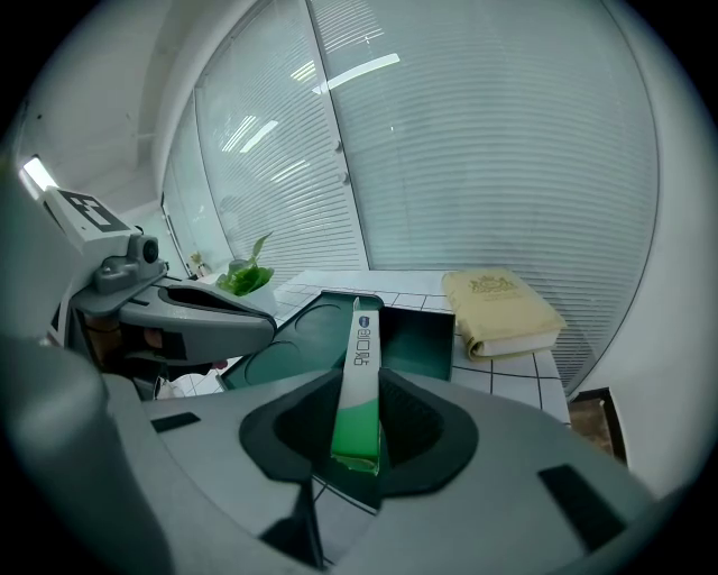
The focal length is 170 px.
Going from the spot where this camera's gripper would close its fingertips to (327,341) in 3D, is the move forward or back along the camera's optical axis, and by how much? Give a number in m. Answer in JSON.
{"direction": "forward", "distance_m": 0.118}

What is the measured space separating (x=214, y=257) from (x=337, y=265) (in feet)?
4.895

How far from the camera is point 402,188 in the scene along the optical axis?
46.0 centimetres

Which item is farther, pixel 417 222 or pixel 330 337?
pixel 417 222

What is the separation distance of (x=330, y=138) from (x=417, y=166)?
0.308m

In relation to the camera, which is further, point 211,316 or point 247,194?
point 247,194

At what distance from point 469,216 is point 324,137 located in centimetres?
53.1

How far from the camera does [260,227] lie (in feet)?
2.708

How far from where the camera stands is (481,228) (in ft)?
1.348

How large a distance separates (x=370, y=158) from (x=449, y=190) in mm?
254

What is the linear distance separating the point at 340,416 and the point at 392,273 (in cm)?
49.1

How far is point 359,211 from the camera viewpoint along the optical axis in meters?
0.548

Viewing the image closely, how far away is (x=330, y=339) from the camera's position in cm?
22.7

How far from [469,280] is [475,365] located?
0.595ft

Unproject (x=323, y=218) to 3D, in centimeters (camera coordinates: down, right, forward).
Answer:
(-26.3, -14.3, 62.5)

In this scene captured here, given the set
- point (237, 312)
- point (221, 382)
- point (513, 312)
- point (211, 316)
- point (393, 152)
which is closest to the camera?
point (211, 316)

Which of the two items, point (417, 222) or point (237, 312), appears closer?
point (237, 312)

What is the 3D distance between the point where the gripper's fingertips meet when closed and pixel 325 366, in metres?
0.094

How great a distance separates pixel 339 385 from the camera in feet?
0.314

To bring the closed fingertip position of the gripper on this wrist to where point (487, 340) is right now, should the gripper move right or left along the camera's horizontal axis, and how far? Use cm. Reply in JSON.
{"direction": "right", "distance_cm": 17.8}

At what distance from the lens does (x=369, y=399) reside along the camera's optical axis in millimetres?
91

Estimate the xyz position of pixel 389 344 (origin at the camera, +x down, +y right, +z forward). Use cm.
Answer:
(9.9, 5.0, 27.8)

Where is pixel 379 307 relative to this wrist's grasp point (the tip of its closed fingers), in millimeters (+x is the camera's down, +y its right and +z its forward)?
(-19, 38, 166)

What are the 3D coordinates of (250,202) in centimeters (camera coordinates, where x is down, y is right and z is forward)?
(-45.4, -59.7, 77.5)

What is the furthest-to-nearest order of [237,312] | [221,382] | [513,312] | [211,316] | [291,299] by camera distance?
1. [291,299]
2. [513,312]
3. [221,382]
4. [237,312]
5. [211,316]

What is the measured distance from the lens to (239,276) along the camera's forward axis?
0.386m

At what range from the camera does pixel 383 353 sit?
0.267 m
